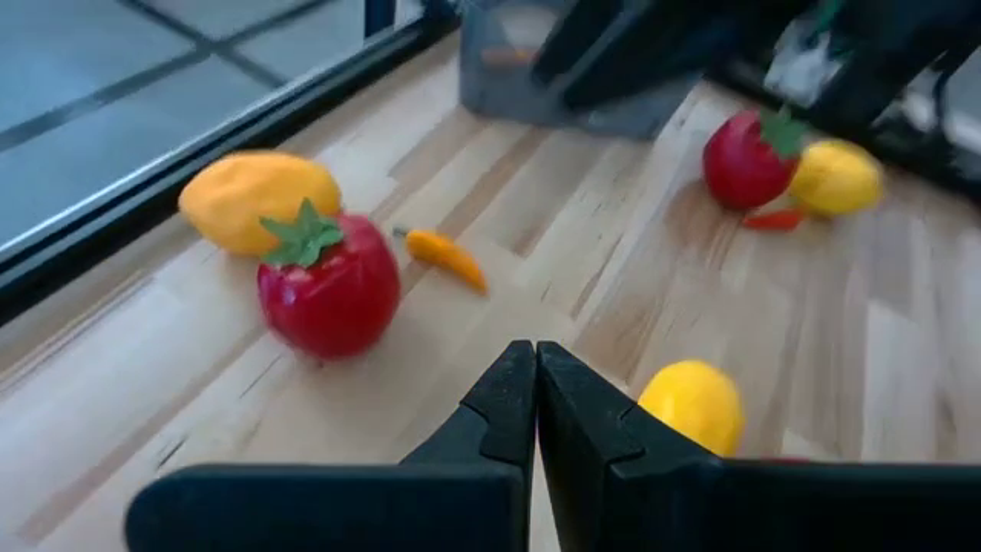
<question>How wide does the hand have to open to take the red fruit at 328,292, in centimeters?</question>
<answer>Around 6.2 centimetres.</answer>
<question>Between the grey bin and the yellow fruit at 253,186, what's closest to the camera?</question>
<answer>The yellow fruit.</answer>
